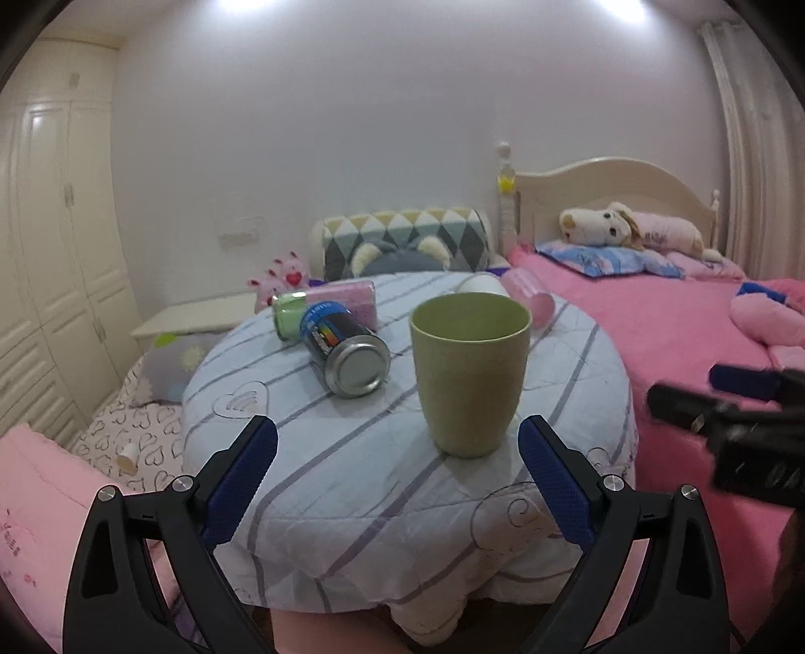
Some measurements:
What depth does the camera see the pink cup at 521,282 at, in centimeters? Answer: 36.7 centimeters
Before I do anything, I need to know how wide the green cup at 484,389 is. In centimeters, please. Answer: 6.6 centimeters
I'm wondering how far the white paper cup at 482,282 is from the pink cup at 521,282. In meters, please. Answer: 0.063 meters
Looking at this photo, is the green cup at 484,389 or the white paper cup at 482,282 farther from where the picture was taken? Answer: the white paper cup
